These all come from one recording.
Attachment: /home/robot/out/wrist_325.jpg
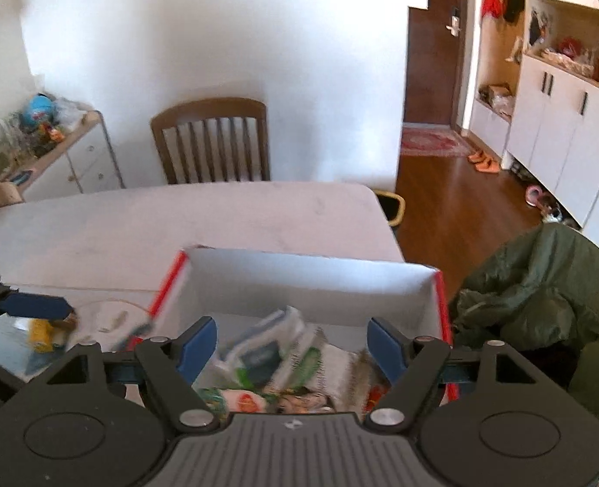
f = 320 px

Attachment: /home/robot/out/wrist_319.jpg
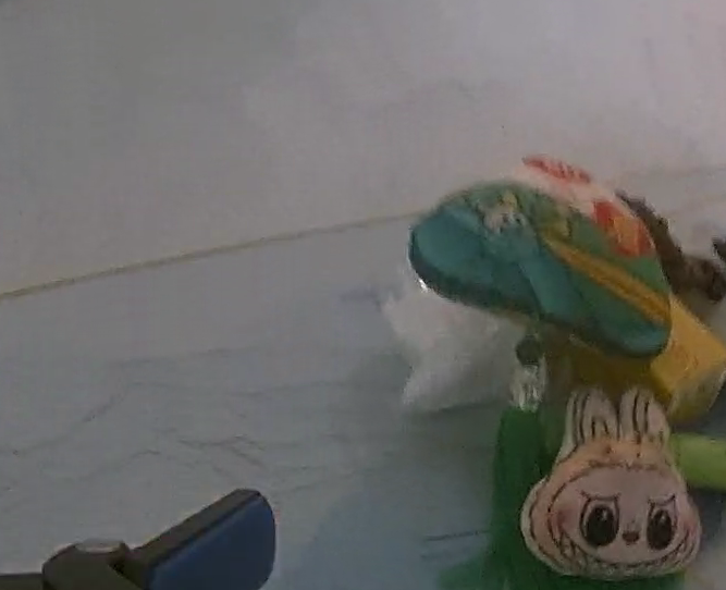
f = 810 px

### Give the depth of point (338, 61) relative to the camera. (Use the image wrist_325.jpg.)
1.080 m

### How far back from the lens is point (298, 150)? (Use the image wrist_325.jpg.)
1.326 m

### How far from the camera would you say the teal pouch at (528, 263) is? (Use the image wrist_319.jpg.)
0.218 m

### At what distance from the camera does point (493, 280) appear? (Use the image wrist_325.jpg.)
0.638 m

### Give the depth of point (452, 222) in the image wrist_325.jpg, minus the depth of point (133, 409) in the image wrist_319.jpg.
1.464 m

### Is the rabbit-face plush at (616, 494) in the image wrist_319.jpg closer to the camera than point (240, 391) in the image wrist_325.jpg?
Yes

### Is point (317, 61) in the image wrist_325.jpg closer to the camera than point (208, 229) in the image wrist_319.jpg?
No

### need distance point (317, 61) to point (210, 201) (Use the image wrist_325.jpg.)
0.803 m

